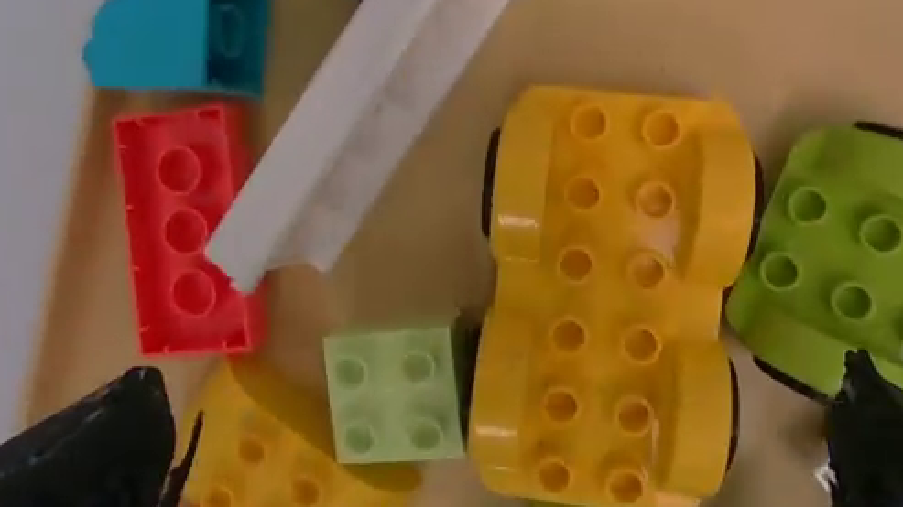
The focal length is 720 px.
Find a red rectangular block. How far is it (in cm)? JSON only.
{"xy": [187, 227], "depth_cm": 18.9}
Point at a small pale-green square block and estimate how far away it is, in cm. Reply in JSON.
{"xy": [394, 396], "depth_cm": 17.2}
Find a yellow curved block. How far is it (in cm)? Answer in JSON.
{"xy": [279, 484], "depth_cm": 17.6}
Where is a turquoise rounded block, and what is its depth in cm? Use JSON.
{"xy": [180, 26], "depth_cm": 17.1}
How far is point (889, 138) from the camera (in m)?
0.160
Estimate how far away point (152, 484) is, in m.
0.087
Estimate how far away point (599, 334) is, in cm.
16.2
